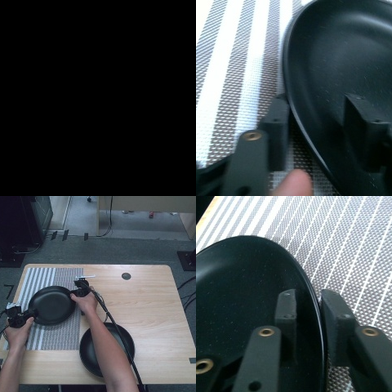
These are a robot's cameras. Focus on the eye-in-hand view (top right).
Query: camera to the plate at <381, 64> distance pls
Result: 0.166 meters
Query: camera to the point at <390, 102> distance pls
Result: 0.137 meters
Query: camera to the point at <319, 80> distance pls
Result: 0.126 meters
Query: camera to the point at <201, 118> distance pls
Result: 0.102 meters
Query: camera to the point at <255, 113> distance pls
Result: 0.111 meters
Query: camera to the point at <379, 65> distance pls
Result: 0.165 meters
